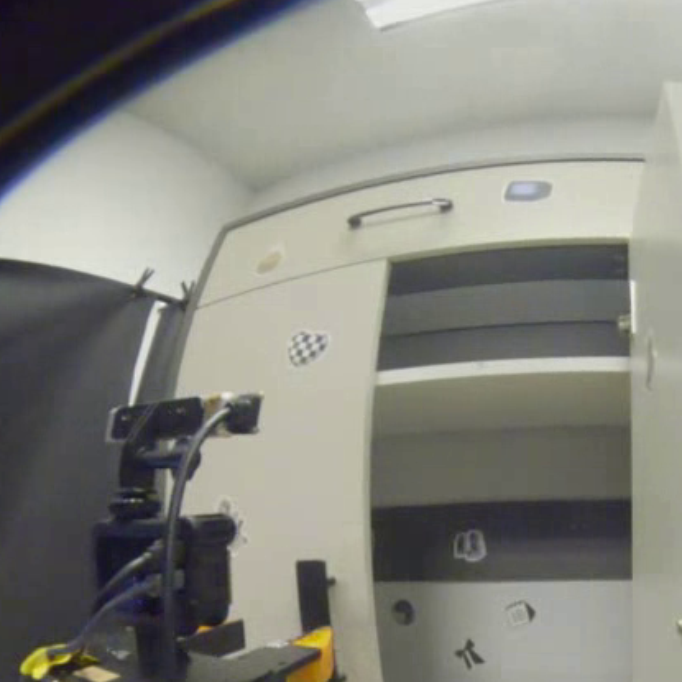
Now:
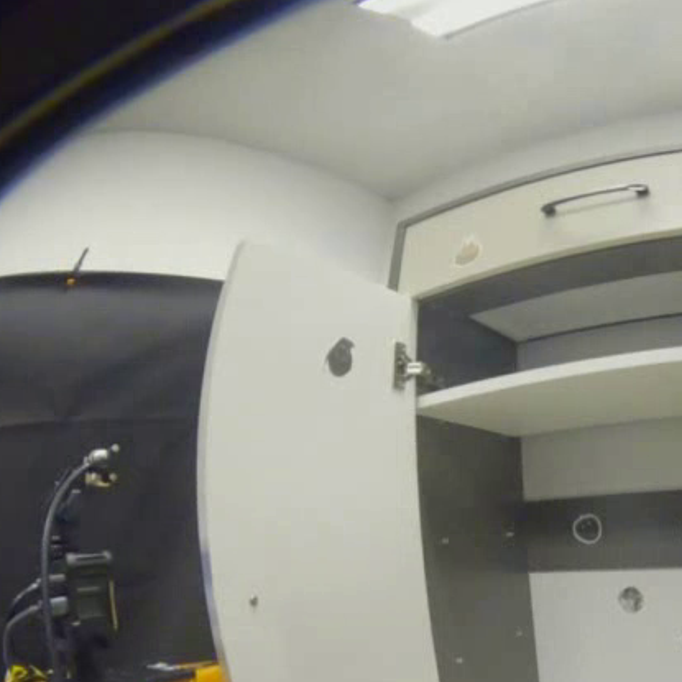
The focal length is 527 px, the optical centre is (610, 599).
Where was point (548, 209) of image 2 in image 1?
[353, 220]
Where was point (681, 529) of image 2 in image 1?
[451, 544]
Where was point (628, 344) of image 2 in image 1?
[416, 356]
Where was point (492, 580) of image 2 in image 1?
hidden
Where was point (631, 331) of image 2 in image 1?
[421, 343]
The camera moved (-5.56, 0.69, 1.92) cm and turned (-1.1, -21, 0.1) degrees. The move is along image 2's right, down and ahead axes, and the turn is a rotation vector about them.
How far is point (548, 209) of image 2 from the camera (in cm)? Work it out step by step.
In image 1: (353, 220)
Lens distortion: too large to triangulate
Depth by eye ≈ 41.1 cm
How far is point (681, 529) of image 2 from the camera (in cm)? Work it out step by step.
In image 1: (451, 544)
Lens distortion: too large to triangulate
Depth by eye ≈ 77.0 cm
